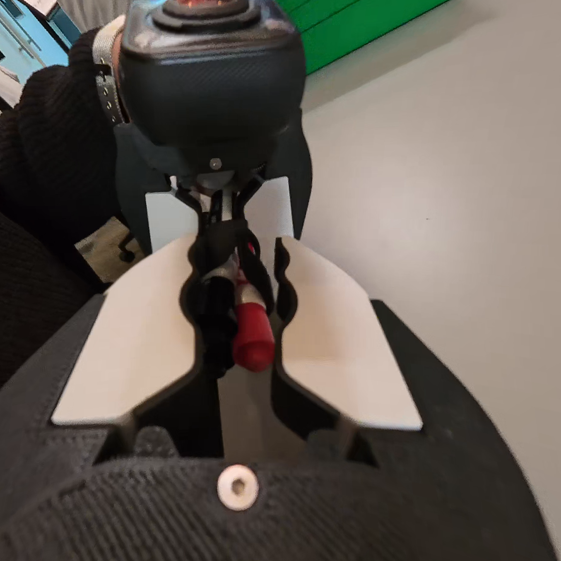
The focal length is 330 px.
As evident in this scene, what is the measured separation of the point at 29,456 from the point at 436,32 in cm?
47.0

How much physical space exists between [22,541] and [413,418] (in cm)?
6.6

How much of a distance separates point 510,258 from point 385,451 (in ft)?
0.582

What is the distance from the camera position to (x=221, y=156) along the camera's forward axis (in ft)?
0.504

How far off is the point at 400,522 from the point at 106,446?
4.8cm

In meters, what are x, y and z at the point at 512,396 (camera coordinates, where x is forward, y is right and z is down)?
(0.167, 0.100, 0.050)

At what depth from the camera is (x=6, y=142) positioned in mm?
245

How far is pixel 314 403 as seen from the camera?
7.1 centimetres

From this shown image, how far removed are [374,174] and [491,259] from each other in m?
0.112

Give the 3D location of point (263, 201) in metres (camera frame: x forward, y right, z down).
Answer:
(0.176, -0.011, -0.044)

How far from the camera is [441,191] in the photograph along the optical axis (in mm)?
242

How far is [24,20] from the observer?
364.6 cm

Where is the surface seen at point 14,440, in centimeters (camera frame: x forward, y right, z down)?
(5.6, -4.8, 2.8)

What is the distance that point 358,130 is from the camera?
1.040 ft

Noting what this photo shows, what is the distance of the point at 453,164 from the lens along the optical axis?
0.826 feet

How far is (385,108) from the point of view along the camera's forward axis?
319 millimetres

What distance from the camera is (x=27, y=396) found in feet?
0.206
